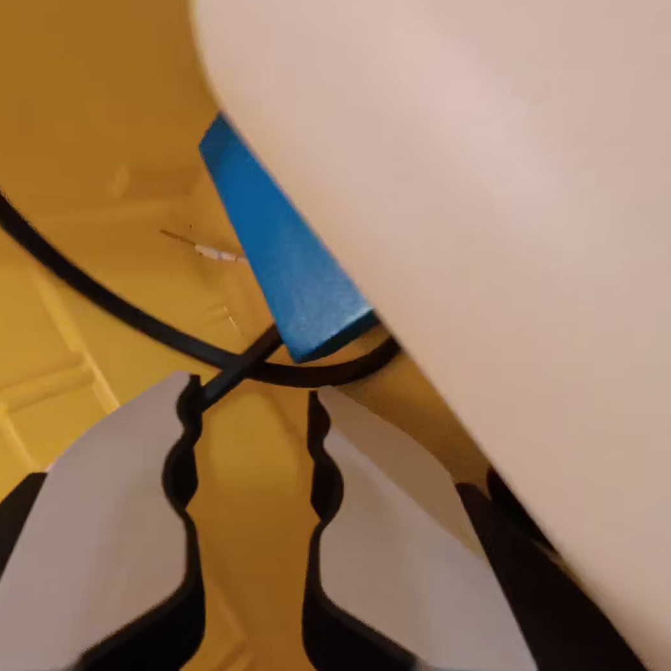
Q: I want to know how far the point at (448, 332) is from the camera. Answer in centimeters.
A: Approximately 5.8 centimeters.
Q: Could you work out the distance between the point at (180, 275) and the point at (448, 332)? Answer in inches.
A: Approximately 4.8 inches.
